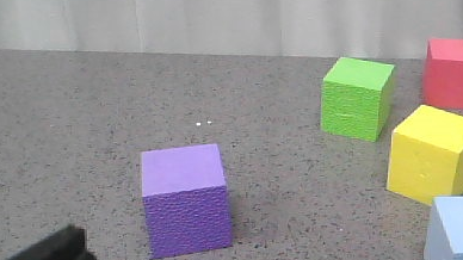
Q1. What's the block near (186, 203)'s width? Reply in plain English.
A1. That'd be about 5.9cm.

